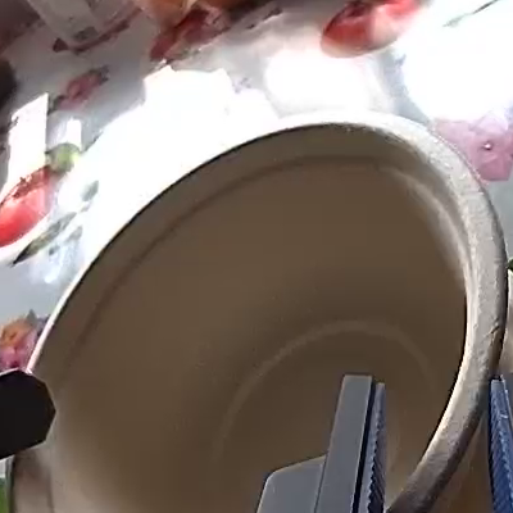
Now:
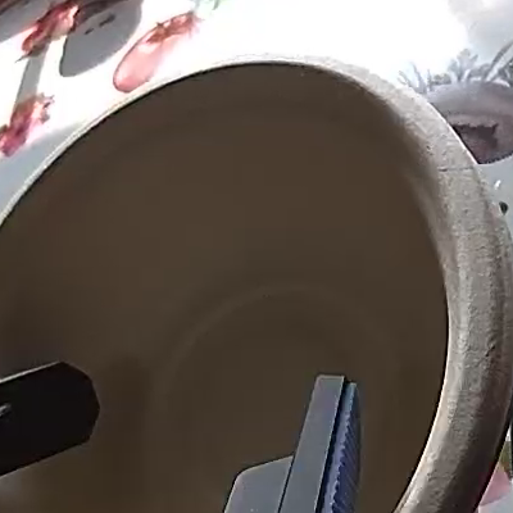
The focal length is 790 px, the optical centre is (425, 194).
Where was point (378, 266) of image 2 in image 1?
[123, 398]
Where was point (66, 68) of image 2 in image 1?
out of view
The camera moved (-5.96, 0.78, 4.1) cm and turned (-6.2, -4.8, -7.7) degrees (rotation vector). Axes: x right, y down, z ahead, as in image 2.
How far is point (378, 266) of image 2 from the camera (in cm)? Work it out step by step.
In image 1: (123, 398)
Lens distortion: too large to triangulate
Depth by eye ≈ 16.5 cm
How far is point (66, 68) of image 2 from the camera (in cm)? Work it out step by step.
In image 1: out of view, so can't triangulate
Depth by eye ≈ 46.3 cm
